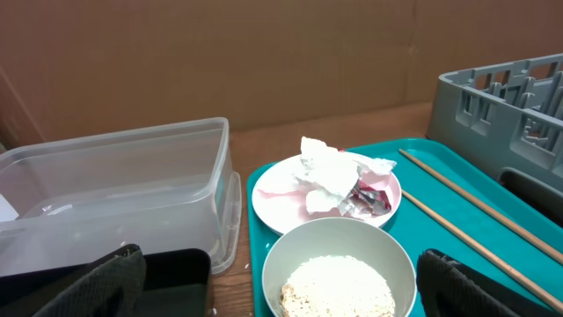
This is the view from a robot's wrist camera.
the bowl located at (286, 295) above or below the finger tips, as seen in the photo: below
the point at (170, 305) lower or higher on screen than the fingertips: lower
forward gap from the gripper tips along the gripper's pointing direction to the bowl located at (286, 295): 10 cm
